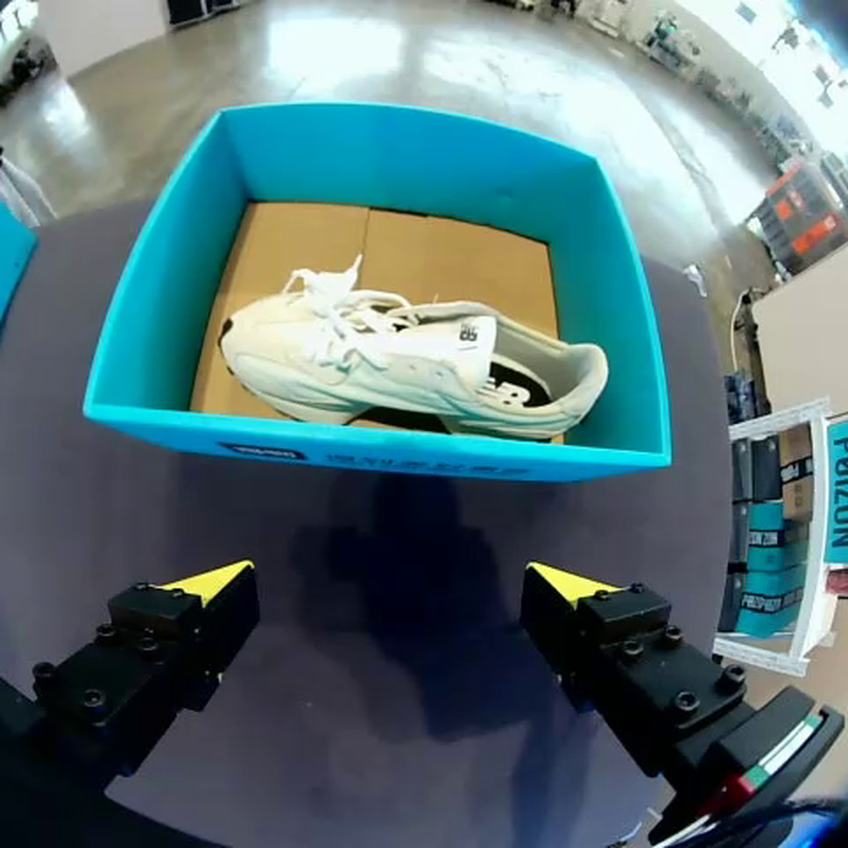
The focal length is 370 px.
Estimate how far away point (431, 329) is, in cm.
22.8
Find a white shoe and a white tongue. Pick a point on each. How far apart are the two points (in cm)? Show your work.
White shoe: pixel (325, 352), depth ≈ 23.5 cm
White tongue: pixel (463, 343), depth ≈ 21.6 cm
Difference in the image plane ≈ 8.6 cm
Depth difference = 23.5 - 21.6 = 1.9 cm
Distance = sqrt(difference in the image plane^2 + depth difference^2) = sqrt(8.6^2 + 1.9^2) = 8.8 cm
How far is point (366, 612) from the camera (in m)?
0.293
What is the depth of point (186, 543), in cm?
28.7
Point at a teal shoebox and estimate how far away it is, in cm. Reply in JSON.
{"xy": [361, 154], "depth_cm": 28.7}
